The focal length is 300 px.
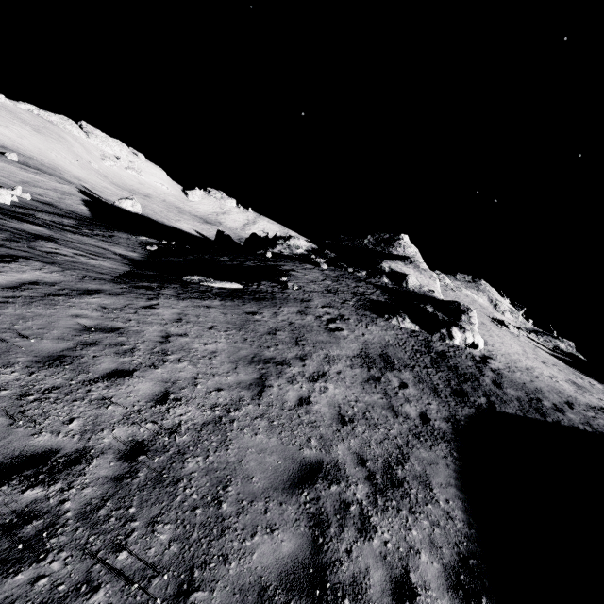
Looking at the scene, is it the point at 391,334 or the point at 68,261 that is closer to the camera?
the point at 68,261

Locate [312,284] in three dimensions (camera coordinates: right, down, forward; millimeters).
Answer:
(796, -1280, 22141)

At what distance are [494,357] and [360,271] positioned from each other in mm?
16167

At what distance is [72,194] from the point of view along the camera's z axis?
50.2 m

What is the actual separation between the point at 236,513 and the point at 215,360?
4.31 meters

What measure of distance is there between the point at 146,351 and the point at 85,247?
11.7 metres

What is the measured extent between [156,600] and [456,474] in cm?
640

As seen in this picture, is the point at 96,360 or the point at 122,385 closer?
the point at 122,385

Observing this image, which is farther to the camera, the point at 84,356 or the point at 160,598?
the point at 84,356

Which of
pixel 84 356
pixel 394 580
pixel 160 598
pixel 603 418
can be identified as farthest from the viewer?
pixel 603 418

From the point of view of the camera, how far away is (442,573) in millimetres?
4293

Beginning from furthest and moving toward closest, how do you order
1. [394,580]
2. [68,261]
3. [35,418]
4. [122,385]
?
[68,261], [122,385], [35,418], [394,580]

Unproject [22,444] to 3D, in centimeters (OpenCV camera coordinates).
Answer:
(-375, 191, 404)

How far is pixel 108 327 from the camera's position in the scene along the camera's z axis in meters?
7.58

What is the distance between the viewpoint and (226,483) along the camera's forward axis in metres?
4.51

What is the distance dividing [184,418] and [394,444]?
477 centimetres

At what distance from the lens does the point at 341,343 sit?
1279cm

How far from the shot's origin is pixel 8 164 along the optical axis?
4866 centimetres

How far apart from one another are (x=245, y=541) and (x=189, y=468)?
137cm

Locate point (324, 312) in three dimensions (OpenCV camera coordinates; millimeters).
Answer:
(1207, 591, 16438)

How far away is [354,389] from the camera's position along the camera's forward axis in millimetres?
9242

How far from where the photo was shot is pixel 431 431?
850 cm

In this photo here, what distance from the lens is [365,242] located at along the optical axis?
50781mm
